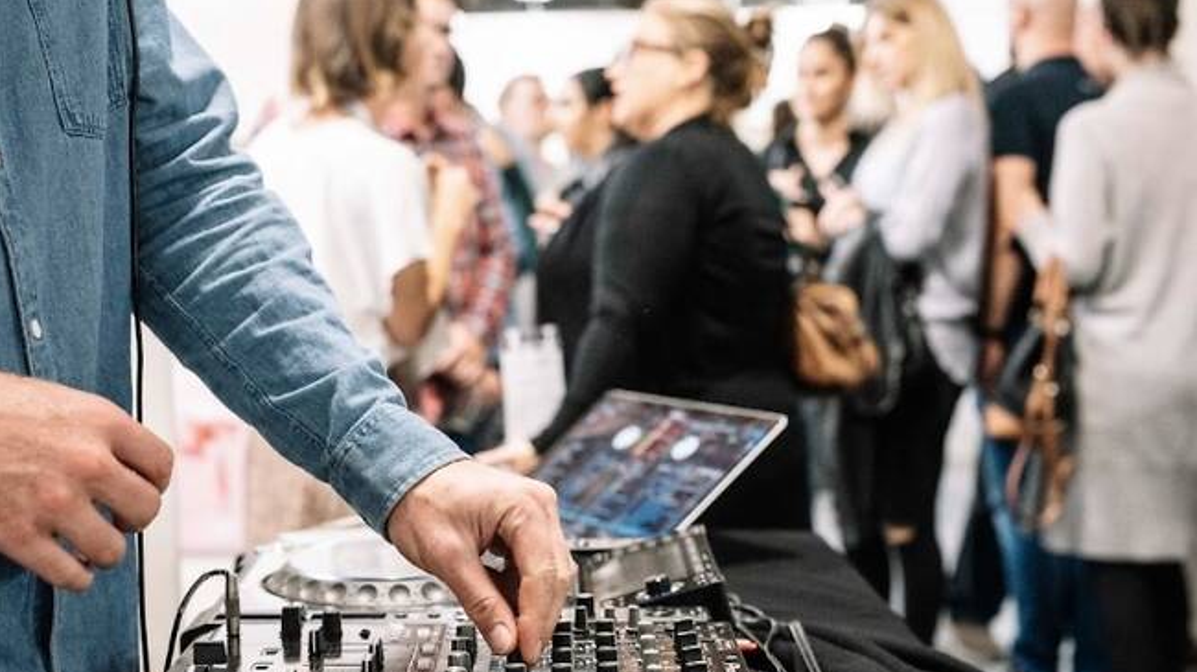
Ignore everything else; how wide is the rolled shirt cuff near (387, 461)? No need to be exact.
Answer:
about 0.1 metres
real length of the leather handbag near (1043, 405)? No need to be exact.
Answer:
about 0.5 metres
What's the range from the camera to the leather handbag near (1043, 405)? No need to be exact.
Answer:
about 4.6 metres
